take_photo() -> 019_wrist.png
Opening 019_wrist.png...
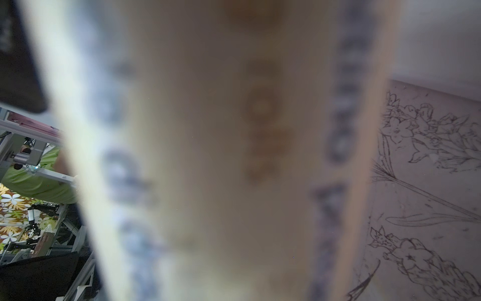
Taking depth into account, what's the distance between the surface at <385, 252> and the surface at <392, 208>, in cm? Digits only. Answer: 3.2
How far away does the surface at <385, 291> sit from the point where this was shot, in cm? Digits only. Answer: 12.2
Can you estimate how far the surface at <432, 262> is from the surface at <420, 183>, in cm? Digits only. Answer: 4.9
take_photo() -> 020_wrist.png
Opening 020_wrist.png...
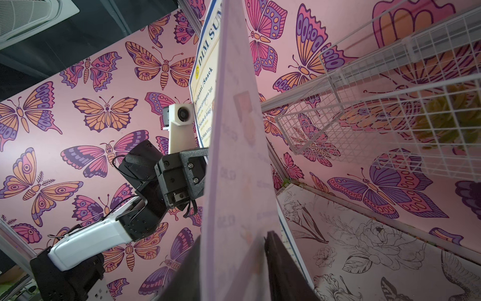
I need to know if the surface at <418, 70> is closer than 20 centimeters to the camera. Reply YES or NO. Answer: NO
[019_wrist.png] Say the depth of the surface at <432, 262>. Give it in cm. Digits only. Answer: 11.3
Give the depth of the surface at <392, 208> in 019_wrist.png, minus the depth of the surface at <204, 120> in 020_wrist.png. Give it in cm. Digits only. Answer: -9.7
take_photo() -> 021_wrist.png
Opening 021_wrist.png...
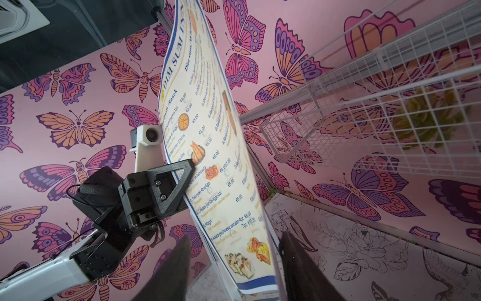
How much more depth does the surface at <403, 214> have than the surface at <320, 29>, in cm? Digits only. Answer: 8.5
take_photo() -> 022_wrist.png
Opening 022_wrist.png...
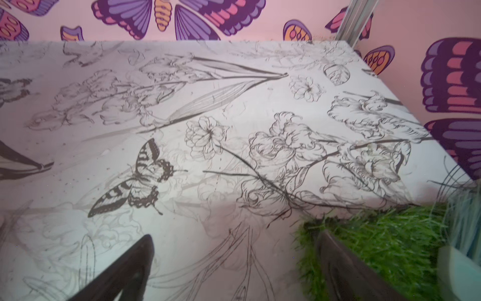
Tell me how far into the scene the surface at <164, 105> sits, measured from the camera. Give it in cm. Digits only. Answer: 24.1
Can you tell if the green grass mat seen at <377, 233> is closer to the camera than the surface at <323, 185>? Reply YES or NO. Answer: YES
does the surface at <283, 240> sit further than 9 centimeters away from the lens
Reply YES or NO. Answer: YES
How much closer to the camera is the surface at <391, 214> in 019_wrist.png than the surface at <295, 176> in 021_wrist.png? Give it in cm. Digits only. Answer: 55.8
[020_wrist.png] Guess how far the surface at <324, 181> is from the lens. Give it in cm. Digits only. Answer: 65.4
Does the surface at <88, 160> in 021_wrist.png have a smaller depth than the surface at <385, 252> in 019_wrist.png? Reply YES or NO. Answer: NO
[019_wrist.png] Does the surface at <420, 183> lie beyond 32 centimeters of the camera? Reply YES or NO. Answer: NO
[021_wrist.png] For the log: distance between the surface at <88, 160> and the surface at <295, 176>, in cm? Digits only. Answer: 81.4
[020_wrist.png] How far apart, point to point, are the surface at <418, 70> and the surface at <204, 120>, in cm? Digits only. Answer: 33.3
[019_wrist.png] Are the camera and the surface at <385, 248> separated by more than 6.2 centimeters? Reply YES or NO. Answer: YES
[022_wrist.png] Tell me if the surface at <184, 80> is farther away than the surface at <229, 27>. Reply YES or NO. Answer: NO
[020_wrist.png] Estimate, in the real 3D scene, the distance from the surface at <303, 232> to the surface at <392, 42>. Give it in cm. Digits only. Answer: 53.0
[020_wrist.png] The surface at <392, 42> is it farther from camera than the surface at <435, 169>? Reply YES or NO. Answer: NO
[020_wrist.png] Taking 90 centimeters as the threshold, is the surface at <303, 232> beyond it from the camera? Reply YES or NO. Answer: NO
